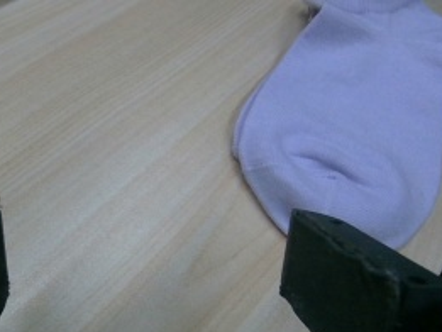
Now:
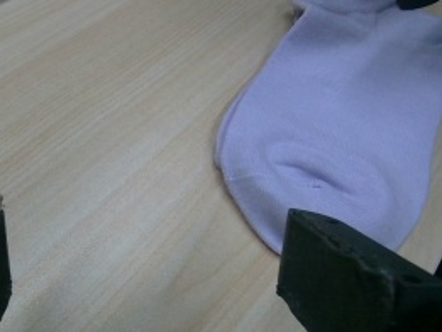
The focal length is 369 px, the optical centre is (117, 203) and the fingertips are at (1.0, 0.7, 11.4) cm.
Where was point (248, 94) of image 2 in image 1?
[264, 87]
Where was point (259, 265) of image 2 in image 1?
[276, 251]
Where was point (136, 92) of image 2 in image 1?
[155, 84]
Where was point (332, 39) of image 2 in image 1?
[347, 37]
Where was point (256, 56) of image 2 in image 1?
[272, 52]
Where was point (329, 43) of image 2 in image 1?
[343, 41]
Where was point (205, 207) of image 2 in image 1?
[223, 195]
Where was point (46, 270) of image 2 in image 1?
[57, 262]
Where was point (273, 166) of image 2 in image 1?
[289, 157]
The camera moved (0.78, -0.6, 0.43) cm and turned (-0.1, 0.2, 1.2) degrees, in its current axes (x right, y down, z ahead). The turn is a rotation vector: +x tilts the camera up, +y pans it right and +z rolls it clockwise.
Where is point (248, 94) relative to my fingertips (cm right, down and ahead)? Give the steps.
In image 1: (264, 87)
Lens distortion: small
With the camera's turn undone = (264, 87) rotated by (0.1, -0.2, -1.2) degrees = (260, 83)
Disparity in x = 260 - 248 = 12 px
Pixels from centre = 260 - 117 = 143 px
Depth = (focal length · move right - pixels from centre · move ahead) / disparity = (369 · 0.78 - 143 · 0.43) / 12 = (287.82 - 61.49) / 12 = 226.33 / 12 = 18.9 cm
Right of the camera = (x - centre x) · depth / focal length = (248 - 117) · 18.9 / 369 = 6.7 cm
Down from the camera = (y - centre y) · depth / focal length = (94 - 203) · 18.9 / 369 = -5.6 cm
Offset = (right, down, depth) - fingertips = (6.7, -5.6, 18.9) - (1.0, 0.7, 11.4) = (5.7, -6.3, 7.5) cm
Between the fingers? no
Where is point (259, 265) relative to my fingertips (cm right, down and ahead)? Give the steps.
In image 1: (276, 251)
Lens distortion: small
With the camera's turn undone = (276, 251) rotated by (0.1, -0.2, -1.2) degrees = (275, 247)
Disparity in y = 247 - 265 = -18 px
Pixels from centre = 247 - 203 = 44 px
Depth = (focal length · move down - pixels from centre · move ahead) / disparity = (369 · (-0.6) - 44 · 0.43) / (-18) = (-221.4 - 18.92) / (-18) = -240.32 / (-18) = 13.4 cm
Right of the camera = (x - centre x) · depth / focal length = (259 - 117) · 13.4 / 369 = 5.2 cm
Down from the camera = (y - centre y) · depth / focal length = (265 - 203) · 13.4 / 369 = 2.3 cm
Offset = (right, down, depth) - fingertips = (5.2, 2.3, 13.4) - (1.0, 0.7, 11.4) = (4.2, 1.6, 2.0) cm
Between the fingers? no
